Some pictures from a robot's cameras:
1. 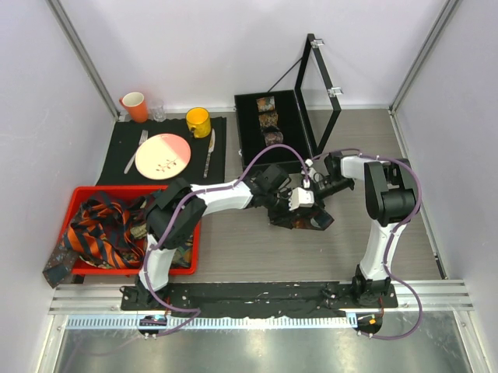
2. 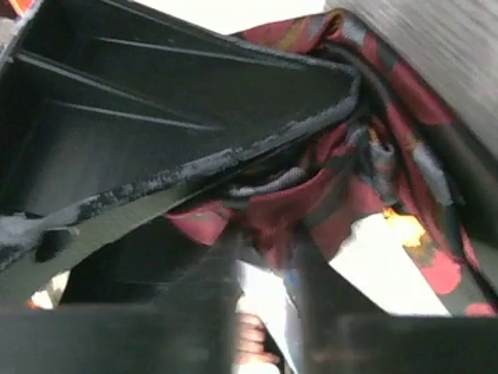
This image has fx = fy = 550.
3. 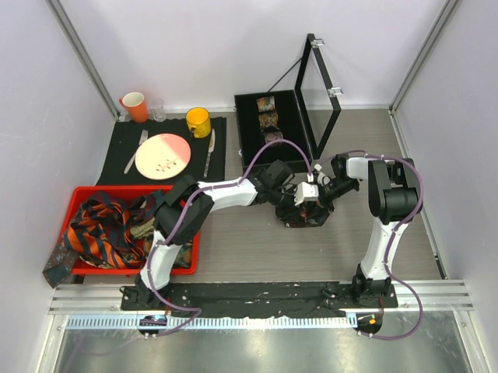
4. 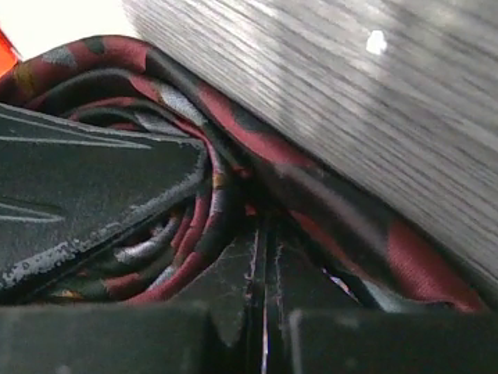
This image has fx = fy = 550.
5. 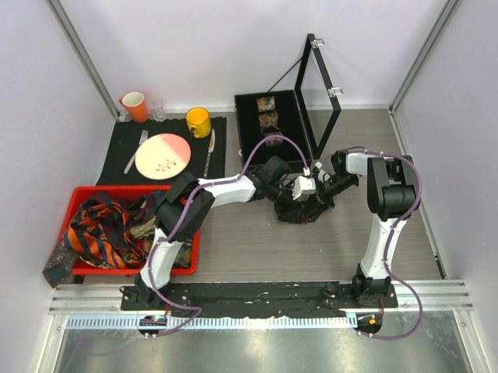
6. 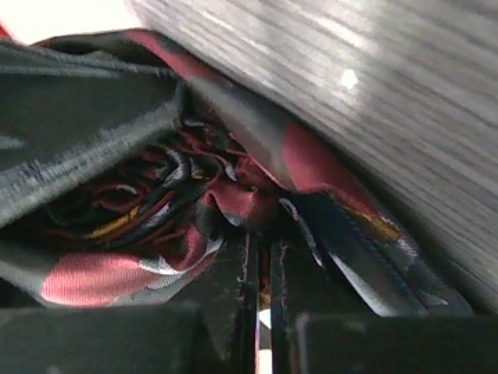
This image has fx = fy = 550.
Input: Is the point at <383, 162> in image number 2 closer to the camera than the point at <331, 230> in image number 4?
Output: No.
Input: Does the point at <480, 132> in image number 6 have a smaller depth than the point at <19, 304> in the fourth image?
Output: Yes.
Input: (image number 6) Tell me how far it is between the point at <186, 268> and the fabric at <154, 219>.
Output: 1.4cm.
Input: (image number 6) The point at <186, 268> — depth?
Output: 12.2cm.
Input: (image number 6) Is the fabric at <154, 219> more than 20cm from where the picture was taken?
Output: No.
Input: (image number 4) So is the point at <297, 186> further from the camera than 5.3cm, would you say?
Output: Yes.
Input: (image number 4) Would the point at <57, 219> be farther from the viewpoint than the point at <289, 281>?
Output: Yes.
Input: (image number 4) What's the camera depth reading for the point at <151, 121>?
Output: 13.9cm.
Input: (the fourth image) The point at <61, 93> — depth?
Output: 14.6cm.
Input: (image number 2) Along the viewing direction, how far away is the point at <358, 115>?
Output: 13.6cm.
